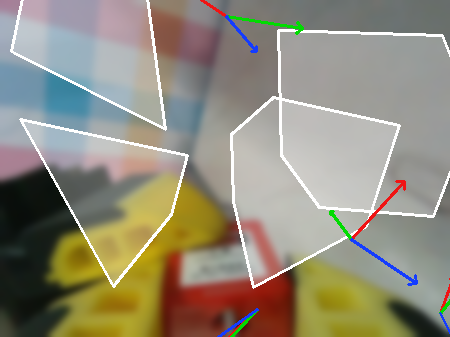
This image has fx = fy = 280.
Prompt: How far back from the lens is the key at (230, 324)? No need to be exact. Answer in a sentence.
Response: That's 3 in.

